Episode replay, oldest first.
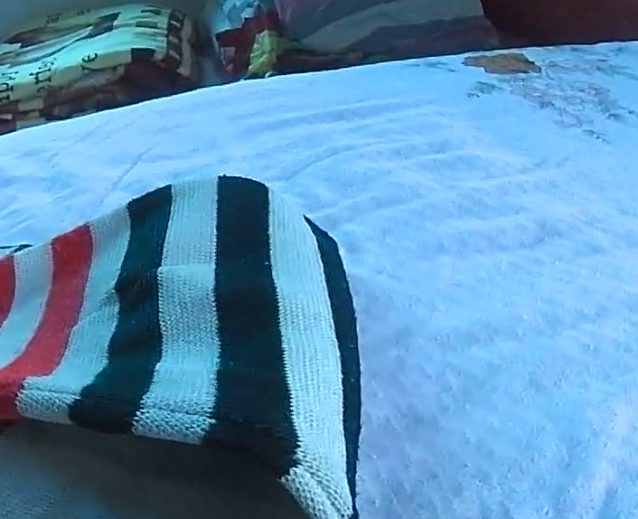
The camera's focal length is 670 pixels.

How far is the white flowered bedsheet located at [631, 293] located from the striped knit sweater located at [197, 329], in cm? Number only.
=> 19.1
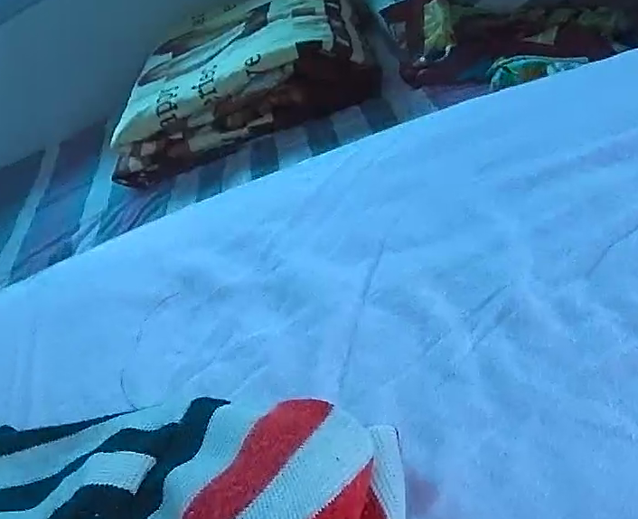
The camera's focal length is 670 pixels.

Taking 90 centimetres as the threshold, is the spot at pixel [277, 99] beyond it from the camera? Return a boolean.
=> True
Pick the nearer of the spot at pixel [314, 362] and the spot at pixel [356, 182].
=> spot at pixel [314, 362]
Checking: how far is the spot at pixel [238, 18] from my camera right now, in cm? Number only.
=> 140.9
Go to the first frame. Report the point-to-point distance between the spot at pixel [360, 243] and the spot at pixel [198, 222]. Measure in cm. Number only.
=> 11.5
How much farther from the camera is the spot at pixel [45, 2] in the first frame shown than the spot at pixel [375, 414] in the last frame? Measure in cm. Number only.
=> 137.7
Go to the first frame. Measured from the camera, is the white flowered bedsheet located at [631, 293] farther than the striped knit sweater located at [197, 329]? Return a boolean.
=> True
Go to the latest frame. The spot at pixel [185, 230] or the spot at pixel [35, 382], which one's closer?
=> spot at pixel [35, 382]
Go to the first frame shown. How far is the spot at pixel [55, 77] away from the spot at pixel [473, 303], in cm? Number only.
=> 110.4
